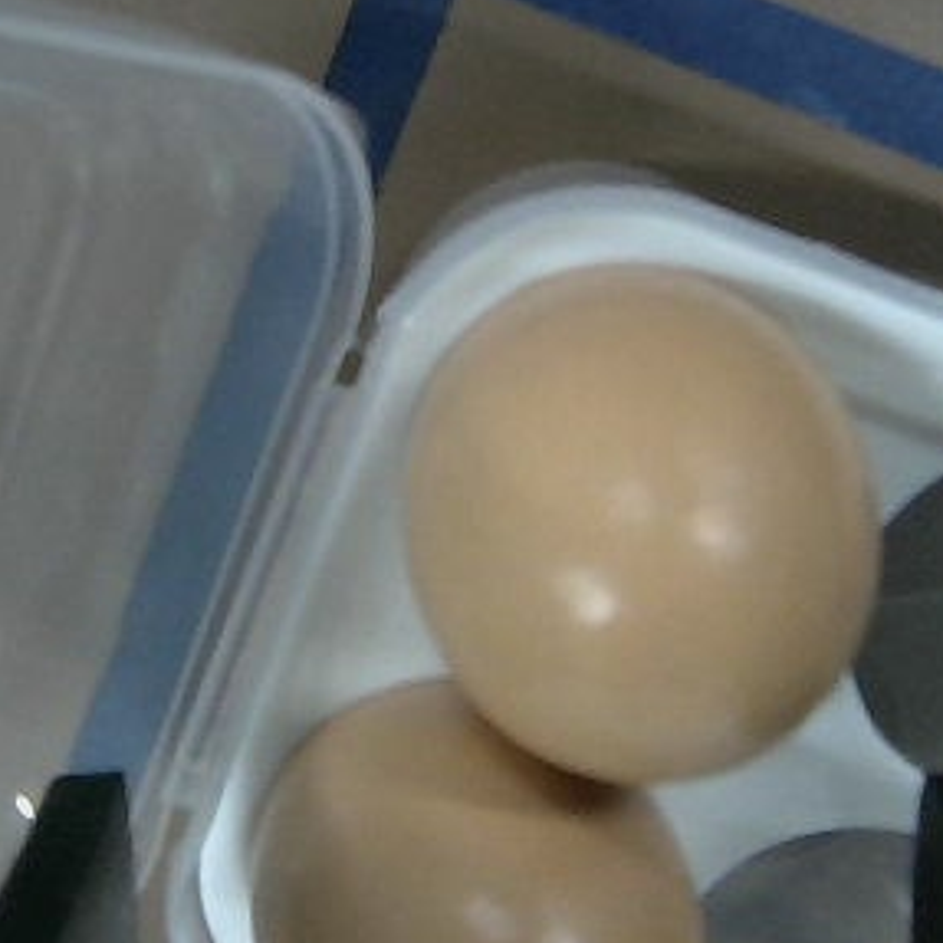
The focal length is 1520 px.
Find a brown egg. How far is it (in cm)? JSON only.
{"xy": [478, 924], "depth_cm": 13.2}
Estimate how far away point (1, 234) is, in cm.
17.5
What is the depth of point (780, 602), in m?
0.123
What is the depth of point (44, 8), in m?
0.169
